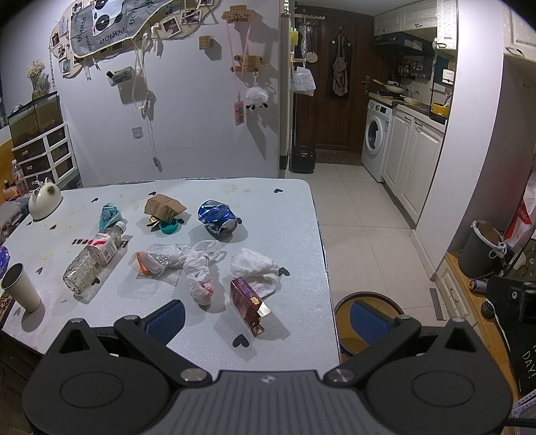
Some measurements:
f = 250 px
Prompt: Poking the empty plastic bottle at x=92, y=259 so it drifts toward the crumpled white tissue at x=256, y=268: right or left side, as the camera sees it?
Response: Left.

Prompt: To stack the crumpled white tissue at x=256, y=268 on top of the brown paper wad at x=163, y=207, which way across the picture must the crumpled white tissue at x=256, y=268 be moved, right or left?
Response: Left.

